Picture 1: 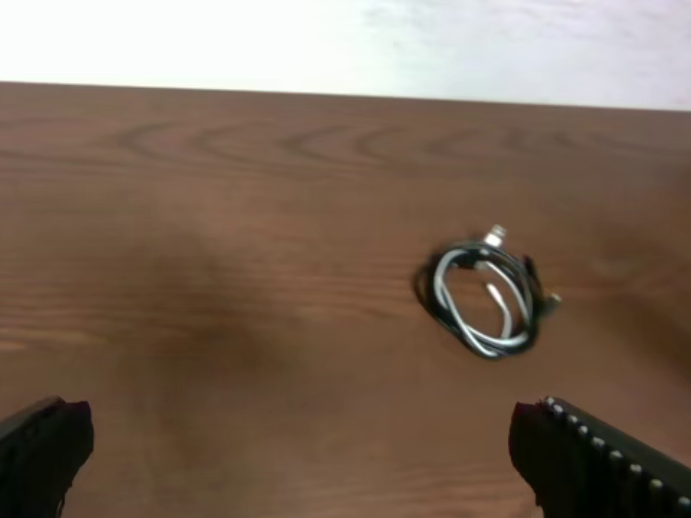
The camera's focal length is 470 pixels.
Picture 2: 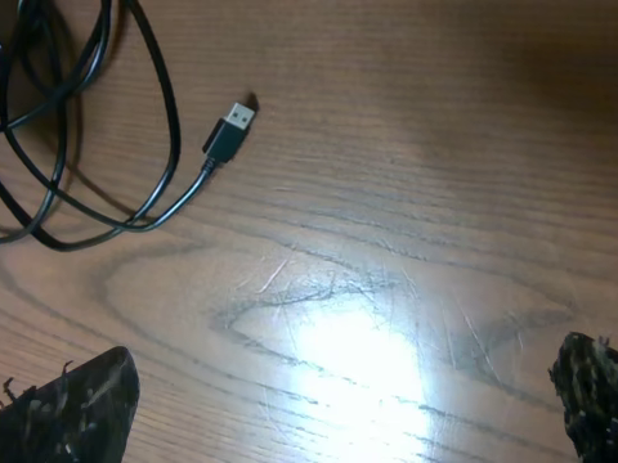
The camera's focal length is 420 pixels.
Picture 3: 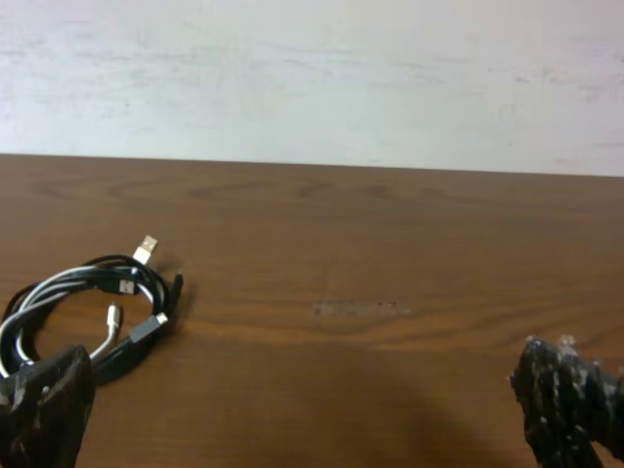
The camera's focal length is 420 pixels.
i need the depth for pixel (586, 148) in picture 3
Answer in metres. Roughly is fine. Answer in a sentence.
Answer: By my estimate, pixel (586, 148) in picture 3 is 0.61 m from the camera.
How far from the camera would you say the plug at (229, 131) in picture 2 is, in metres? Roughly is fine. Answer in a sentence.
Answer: The picture puts the plug at (229, 131) in picture 2 at a depth of 0.22 m.
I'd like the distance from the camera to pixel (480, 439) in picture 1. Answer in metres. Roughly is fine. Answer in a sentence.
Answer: In camera coordinates, pixel (480, 439) in picture 1 has a depth of 0.43 m.
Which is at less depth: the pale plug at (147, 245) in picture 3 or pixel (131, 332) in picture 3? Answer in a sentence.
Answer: Looking at the pale plug at (147, 245) in picture 3 and pixel (131, 332) in picture 3, what sits nearer the lens is pixel (131, 332) in picture 3.
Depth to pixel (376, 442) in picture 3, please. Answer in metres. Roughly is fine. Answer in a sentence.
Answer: Pixel (376, 442) in picture 3 is at a depth of 0.26 m.
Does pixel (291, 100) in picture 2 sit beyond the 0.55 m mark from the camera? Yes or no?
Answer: no
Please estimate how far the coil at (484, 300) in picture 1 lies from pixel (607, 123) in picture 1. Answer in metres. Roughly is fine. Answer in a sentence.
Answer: The coil at (484, 300) in picture 1 and pixel (607, 123) in picture 1 sit about 0.47 m from each other.
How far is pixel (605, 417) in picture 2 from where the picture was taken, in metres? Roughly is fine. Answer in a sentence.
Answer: The distance from the camera to pixel (605, 417) in picture 2 is 0.08 m.
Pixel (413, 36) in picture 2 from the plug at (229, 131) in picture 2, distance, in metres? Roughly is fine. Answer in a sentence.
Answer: The distance of pixel (413, 36) in picture 2 from the plug at (229, 131) in picture 2 is about 0.10 m.
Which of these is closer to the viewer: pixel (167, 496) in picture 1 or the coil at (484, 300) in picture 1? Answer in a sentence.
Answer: Of pixel (167, 496) in picture 1 and the coil at (484, 300) in picture 1, nearest the camera position is pixel (167, 496) in picture 1.
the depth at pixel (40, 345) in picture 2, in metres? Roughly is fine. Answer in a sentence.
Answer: Along the camera's viewing axis, pixel (40, 345) in picture 2 is 0.31 m out.
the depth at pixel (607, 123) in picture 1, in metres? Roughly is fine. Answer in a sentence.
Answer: The camera is separated from pixel (607, 123) in picture 1 by 0.80 m.
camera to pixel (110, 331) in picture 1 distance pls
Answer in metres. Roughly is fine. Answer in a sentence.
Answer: Pixel (110, 331) in picture 1 appears at a camera distance of 0.39 m.
